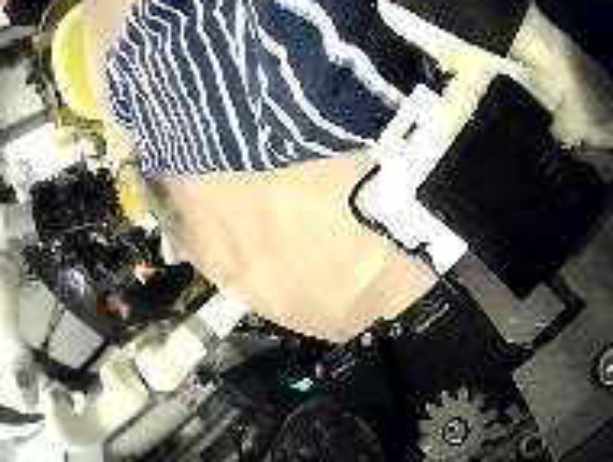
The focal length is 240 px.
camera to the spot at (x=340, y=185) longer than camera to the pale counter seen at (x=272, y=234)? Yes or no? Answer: No.
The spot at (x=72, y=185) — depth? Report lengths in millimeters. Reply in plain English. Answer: 272 millimetres, roughly.
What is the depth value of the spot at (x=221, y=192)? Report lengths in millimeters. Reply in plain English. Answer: 301 millimetres from the camera.
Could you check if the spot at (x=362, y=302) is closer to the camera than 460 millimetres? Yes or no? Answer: Yes.
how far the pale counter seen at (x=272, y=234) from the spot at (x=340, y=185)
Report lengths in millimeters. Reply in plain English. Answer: Just about 122 millimetres.
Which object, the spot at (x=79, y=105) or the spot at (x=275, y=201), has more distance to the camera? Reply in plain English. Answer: My answer is the spot at (x=79, y=105).
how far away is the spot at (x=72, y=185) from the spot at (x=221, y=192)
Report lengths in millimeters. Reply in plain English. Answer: About 248 millimetres.
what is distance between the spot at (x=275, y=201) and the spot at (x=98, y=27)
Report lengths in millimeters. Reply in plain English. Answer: ~528 millimetres
